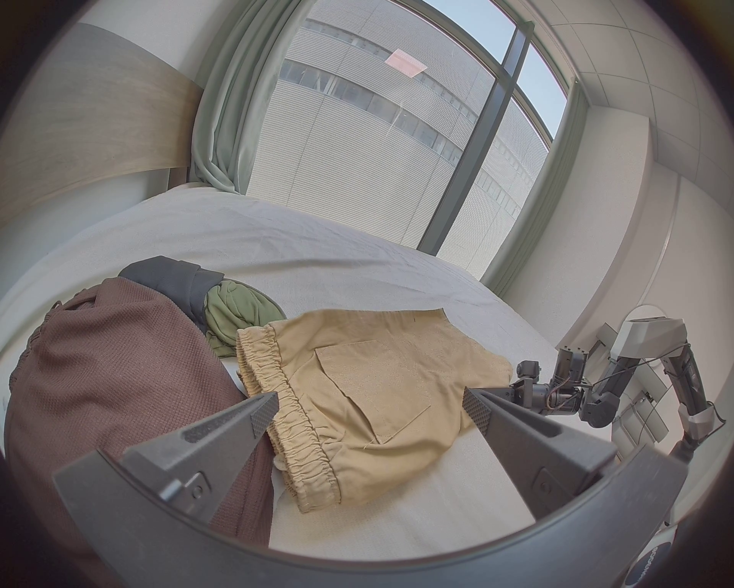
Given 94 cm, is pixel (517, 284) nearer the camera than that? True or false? false
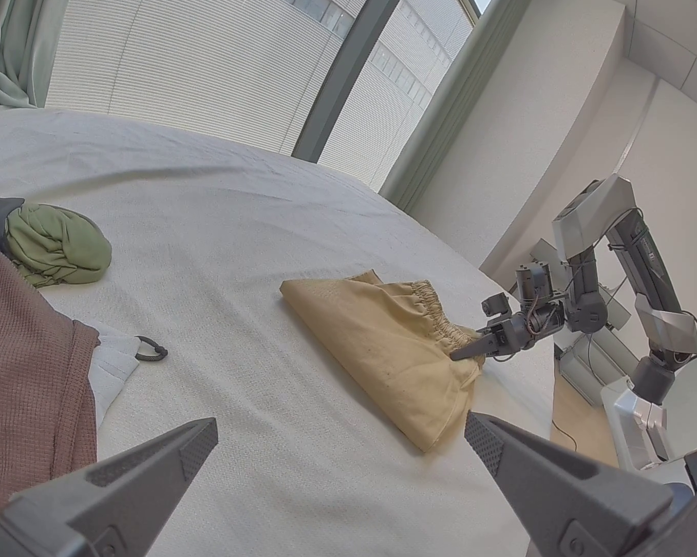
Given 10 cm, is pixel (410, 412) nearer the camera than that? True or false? false
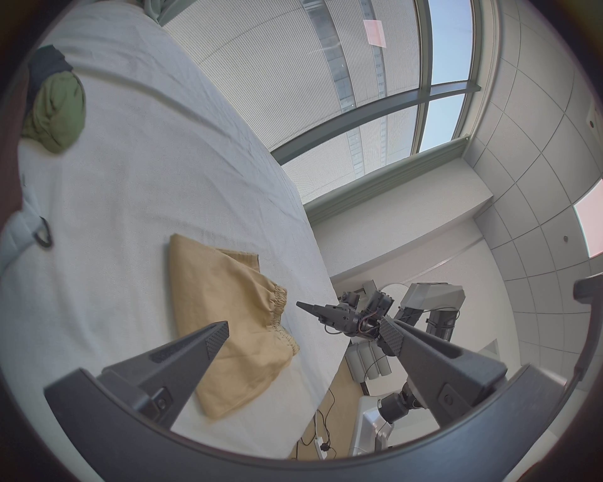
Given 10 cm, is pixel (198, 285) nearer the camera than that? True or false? false
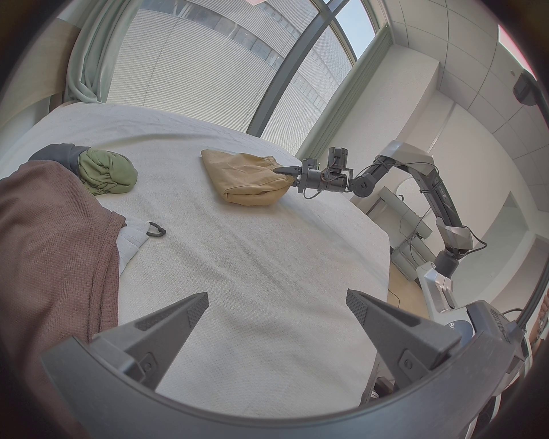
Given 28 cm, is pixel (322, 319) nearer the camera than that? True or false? true
